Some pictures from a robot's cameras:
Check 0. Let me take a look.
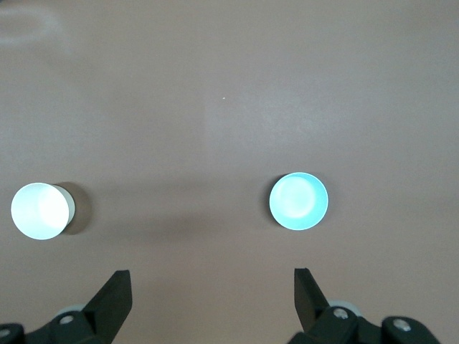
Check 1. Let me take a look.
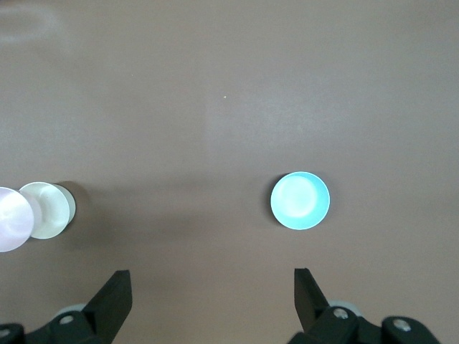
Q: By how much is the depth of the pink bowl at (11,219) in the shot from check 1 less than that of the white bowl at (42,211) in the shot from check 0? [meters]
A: 0.083
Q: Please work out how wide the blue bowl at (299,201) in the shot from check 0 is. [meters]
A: 0.119
